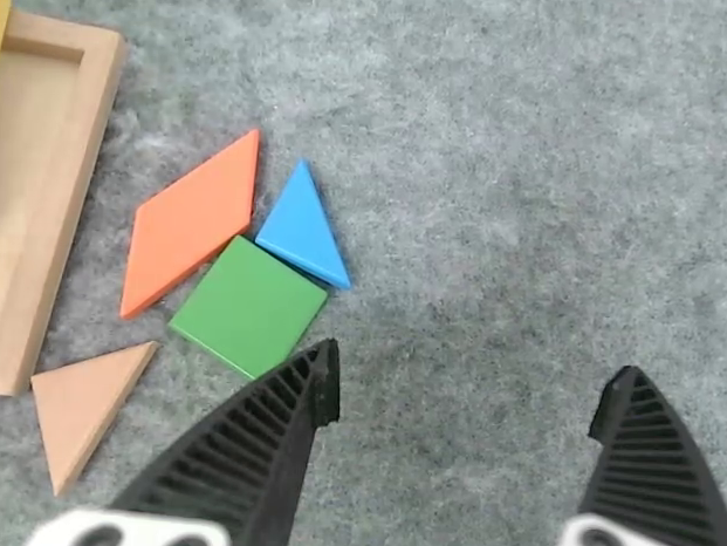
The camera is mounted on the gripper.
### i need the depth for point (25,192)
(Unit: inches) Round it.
I'd say 7 in.

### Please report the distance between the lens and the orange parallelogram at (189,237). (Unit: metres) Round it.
About 0.17 m.

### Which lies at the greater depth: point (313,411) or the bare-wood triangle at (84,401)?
The bare-wood triangle at (84,401) is further.

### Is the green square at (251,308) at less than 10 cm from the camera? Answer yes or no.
no

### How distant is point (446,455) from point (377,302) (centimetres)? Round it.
5 cm

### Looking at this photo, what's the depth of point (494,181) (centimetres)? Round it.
The camera is 20 cm from point (494,181).

